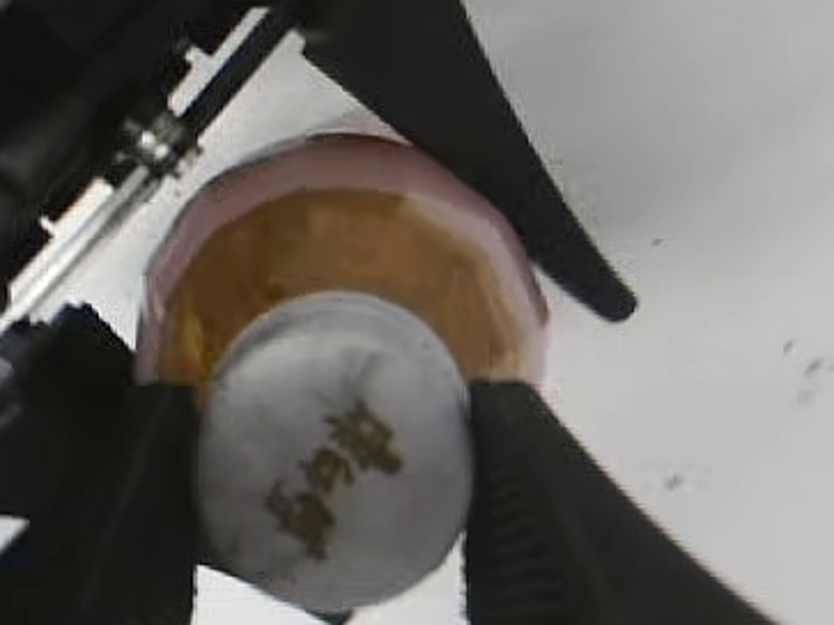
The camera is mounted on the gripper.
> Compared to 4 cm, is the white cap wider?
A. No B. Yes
A
